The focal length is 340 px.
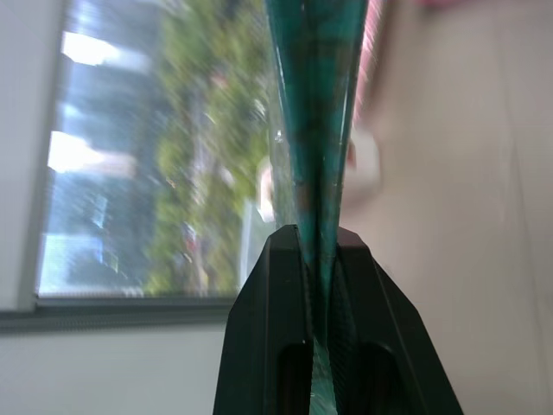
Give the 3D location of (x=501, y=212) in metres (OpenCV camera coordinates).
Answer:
(0.200, 0.003, 0.302)

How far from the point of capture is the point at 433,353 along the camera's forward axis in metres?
0.060

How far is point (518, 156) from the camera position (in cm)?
29.1

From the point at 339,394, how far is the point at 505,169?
31.0 centimetres

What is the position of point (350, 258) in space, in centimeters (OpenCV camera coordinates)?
(1.5, 1.0, 7.0)

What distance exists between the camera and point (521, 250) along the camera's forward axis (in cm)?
28.5

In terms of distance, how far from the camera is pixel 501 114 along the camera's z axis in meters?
0.306

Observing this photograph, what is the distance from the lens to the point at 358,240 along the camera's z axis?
7.6cm

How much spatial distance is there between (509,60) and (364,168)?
0.682 ft

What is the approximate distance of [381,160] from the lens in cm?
44.7

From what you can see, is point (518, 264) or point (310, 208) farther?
point (518, 264)

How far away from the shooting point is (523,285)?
0.281 metres

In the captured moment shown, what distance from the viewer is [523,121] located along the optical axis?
0.950 feet

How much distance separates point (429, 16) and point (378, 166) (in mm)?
182

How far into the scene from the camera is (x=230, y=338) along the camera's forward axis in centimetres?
6.1

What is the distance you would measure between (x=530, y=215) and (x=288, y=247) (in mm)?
293

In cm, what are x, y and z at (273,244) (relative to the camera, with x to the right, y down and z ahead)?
(-0.1, 0.8, 7.4)

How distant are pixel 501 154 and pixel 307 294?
12.50 inches
